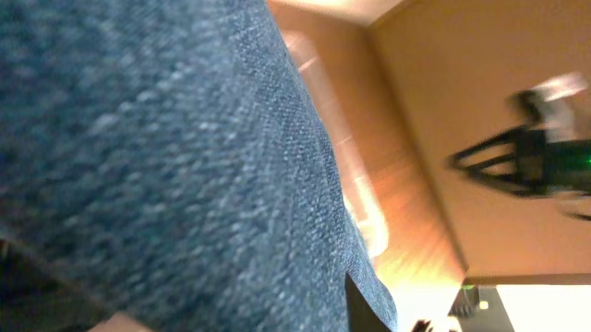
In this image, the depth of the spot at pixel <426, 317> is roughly 23.8 inches.
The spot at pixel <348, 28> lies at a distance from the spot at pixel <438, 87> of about 11.0 inches.
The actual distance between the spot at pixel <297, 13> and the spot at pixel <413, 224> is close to 20.3 inches.
